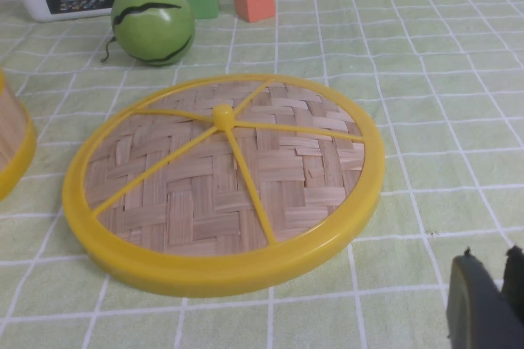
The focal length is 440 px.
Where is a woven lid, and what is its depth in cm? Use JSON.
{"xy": [186, 214], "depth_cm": 26.2}
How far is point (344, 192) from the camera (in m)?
0.28
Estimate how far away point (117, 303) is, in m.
0.25
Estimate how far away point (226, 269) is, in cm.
23.9
